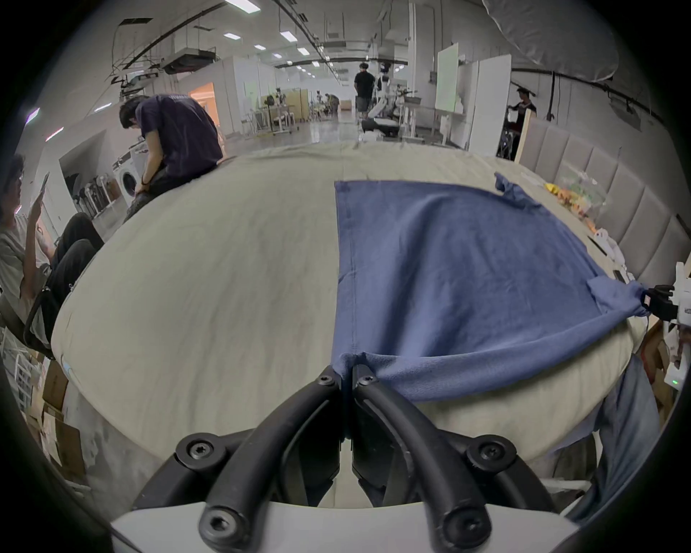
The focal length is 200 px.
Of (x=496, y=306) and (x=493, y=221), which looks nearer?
(x=496, y=306)

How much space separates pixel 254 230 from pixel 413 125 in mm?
4663

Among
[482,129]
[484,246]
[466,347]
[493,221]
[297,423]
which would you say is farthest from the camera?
[482,129]

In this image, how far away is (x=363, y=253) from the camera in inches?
10.95

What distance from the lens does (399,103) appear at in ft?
9.316

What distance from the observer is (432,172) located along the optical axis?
52.3 centimetres

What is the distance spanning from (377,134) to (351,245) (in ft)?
10.255

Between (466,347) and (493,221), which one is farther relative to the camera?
(493,221)

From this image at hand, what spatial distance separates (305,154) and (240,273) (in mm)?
620

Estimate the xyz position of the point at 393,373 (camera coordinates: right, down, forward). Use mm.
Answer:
(34, 68, 133)

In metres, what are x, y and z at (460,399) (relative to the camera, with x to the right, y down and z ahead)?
(0.107, 0.114, 0.150)

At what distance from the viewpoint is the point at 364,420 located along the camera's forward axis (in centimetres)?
7.4

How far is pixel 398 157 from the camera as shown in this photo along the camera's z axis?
62.6 centimetres

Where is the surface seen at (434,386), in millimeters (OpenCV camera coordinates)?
(69, 85, 135)

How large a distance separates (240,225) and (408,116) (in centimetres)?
490.4

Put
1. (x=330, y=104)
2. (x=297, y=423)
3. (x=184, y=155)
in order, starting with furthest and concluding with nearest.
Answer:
(x=330, y=104) > (x=184, y=155) > (x=297, y=423)

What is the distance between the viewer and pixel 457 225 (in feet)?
1.059

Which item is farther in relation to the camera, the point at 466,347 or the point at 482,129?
the point at 482,129

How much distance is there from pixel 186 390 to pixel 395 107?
4545mm

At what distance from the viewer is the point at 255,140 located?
4.005 meters

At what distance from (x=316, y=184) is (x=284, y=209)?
0.127 metres

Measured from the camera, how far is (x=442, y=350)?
17.6cm

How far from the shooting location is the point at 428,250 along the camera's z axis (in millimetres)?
277
